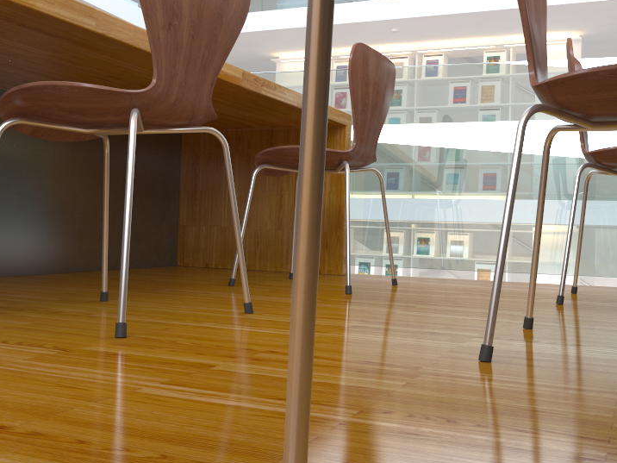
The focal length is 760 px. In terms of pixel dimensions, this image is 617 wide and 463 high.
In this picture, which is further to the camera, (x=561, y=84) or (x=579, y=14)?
(x=579, y=14)

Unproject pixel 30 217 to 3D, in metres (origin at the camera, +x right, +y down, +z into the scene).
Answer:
(-0.86, -0.04, 2.37)

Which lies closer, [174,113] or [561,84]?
[561,84]

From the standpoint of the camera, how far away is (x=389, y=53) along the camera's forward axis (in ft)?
29.4

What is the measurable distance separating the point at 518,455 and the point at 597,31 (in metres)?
8.28

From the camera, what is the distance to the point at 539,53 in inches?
49.3

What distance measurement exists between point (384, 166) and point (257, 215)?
0.53 metres

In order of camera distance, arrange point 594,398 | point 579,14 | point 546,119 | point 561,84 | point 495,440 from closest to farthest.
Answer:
point 495,440 < point 594,398 < point 561,84 < point 546,119 < point 579,14

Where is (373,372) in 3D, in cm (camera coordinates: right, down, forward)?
(8, 17, 95)

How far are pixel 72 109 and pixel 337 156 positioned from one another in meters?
0.98

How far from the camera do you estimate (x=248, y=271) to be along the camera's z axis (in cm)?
295

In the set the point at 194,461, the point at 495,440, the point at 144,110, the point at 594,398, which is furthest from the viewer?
the point at 144,110

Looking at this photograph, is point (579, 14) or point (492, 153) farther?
point (579, 14)

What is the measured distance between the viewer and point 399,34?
331 inches

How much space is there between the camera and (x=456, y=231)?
9.29 feet

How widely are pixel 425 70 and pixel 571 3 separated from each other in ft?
16.1

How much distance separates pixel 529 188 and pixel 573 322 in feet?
4.17

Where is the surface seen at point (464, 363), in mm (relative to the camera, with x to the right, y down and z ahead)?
(208, 176, 1035)

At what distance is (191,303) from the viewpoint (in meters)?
1.70

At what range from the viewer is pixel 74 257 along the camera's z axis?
101 inches

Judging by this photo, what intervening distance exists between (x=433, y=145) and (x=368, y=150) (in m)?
0.66

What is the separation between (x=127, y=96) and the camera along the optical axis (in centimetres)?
125

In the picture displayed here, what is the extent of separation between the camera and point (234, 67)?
6.73 ft
